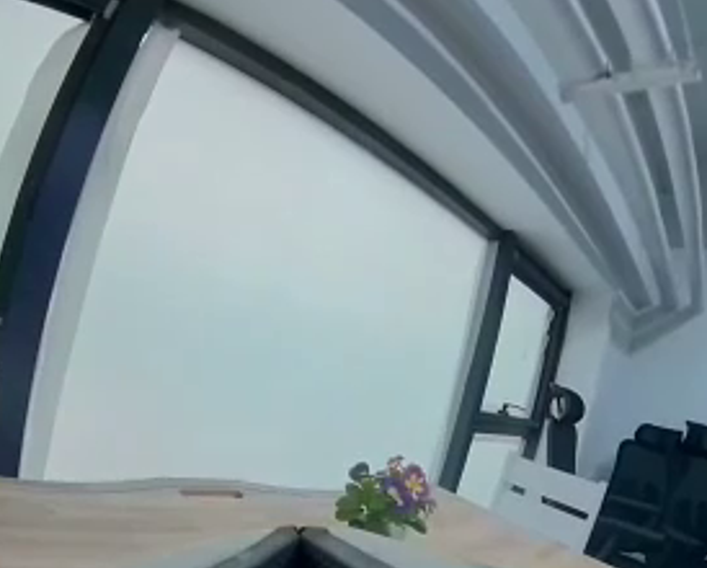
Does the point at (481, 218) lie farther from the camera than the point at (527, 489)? Yes.
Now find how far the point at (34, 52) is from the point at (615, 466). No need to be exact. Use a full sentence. The point at (34, 52) lies at a distance from the point at (615, 466) of about 345 cm.
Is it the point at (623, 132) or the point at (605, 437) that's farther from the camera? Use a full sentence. As for the point at (623, 132) and the point at (605, 437), the farther away is the point at (605, 437).
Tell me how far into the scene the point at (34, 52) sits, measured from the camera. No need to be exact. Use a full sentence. In camera coordinates, the point at (34, 52) has a depth of 64 cm.
